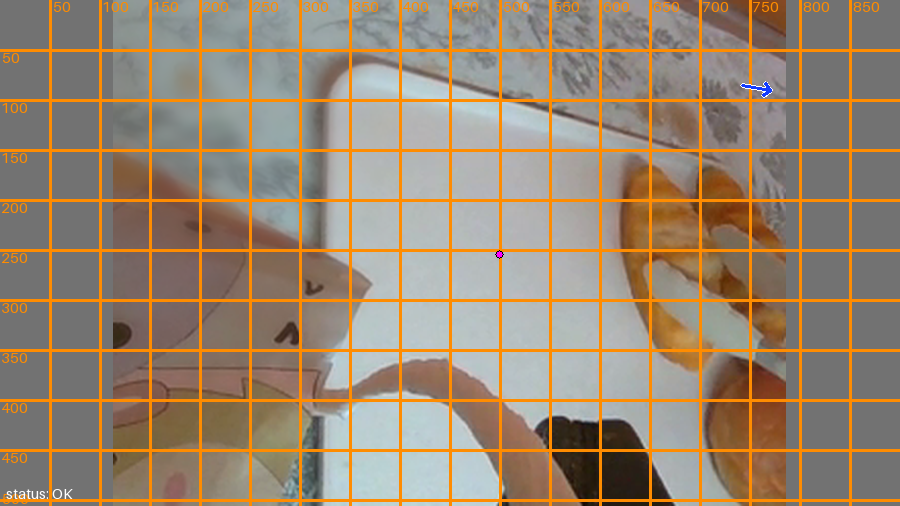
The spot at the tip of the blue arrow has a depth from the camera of 72 cm.
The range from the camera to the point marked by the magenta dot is 48 cm.
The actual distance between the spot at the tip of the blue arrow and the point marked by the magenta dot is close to 40 cm.
